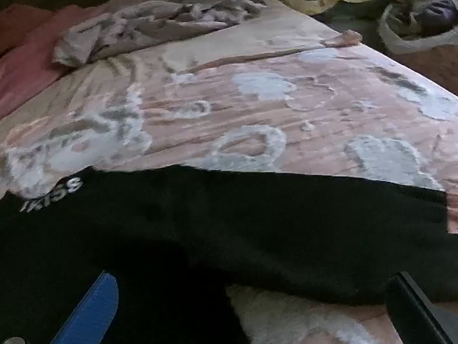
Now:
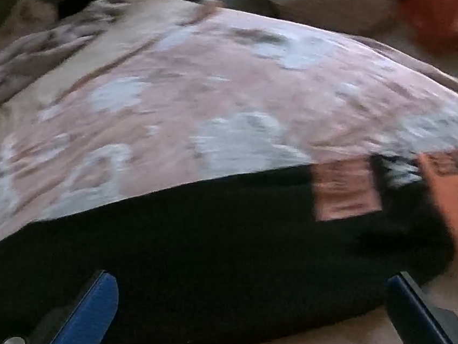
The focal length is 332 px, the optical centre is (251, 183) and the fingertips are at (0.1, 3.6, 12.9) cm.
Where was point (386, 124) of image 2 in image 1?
out of view
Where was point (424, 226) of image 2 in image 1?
out of view
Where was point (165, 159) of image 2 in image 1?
[323, 153]
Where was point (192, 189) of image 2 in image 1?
[354, 182]
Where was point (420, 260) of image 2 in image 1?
out of view
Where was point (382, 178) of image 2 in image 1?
out of view
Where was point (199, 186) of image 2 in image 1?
[360, 182]
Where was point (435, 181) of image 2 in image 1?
out of view
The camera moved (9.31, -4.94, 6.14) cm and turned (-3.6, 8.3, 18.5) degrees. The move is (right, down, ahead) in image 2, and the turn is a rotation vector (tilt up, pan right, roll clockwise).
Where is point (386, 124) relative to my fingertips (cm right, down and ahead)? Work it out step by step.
Match in image 1: out of view, so can't triangulate
Depth ~ 25.9 cm
Right of the camera ~ 11.3 cm
Down from the camera ~ -4.9 cm
From the fingertips = (right, down, depth) - fingertips = (11.3, -4.9, 25.9) - (0.1, 3.6, 12.9) = (11.2, -8.5, 13.0) cm
If I closed now, would that point be between the fingertips? no
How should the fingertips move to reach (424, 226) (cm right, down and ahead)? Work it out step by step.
Match in image 1: out of view, so can't triangulate
Depth ~ 17.1 cm
Right of the camera ~ 9.9 cm
Down from the camera ~ 2.5 cm
From the fingertips = (right, down, depth) - fingertips = (9.9, 2.5, 17.1) - (0.1, 3.6, 12.9) = (9.8, -1.1, 4.2) cm
If I closed now, would that point be between the fingertips? no
